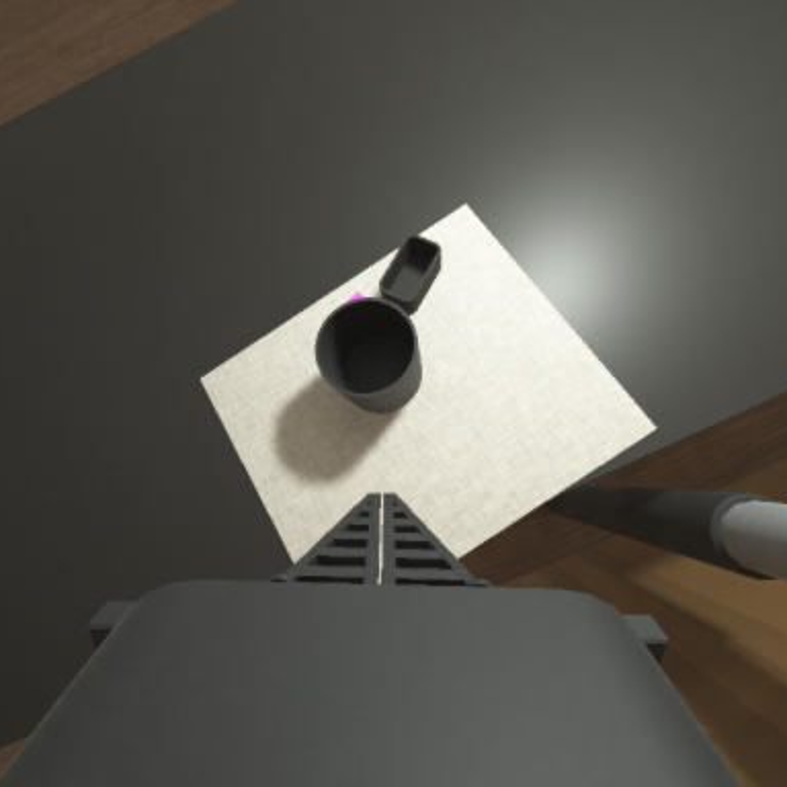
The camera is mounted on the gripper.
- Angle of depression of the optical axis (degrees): 76 degrees
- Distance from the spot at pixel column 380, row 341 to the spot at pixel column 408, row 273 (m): 0.110m
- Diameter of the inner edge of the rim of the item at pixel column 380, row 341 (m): 0.108m
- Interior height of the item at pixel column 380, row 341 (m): 0.109m
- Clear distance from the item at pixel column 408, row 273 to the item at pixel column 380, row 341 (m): 0.034m
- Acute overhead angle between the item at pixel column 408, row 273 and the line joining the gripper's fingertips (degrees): 61 degrees
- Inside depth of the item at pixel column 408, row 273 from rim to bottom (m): 0.040m
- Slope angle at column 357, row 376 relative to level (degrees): 0 degrees
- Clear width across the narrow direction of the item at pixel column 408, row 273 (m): 0.046m
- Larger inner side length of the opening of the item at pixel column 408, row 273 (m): 0.086m
